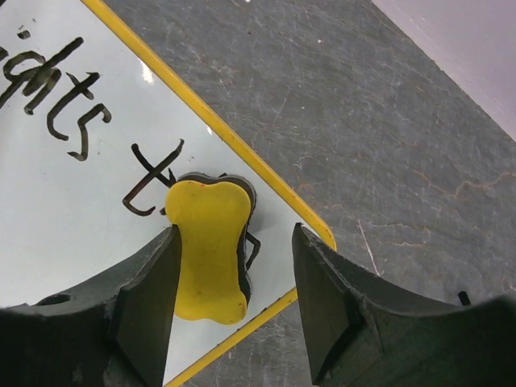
What are the components, in centimeters, of the vector that starts at the fingertips and ends at the yellow eraser? Use camera axes x right, y down, z forward.
[-1.3, 0.4, 0.1]
